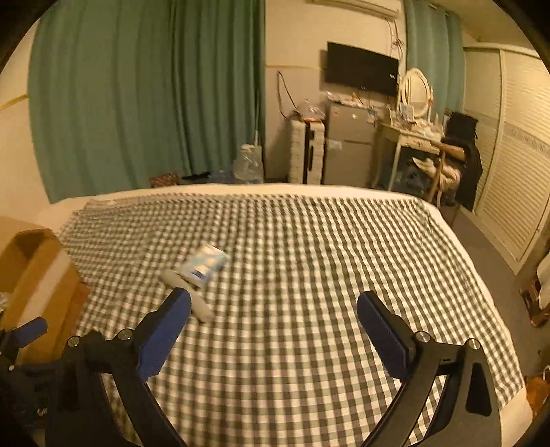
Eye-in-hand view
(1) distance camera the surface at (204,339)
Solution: 0.24 metres.
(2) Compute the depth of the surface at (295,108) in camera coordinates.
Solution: 1.73 metres.
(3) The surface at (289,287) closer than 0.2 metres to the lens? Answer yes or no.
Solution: No.
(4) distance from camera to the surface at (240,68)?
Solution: 1.54 metres.
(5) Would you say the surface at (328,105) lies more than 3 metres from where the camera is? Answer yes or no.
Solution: No.
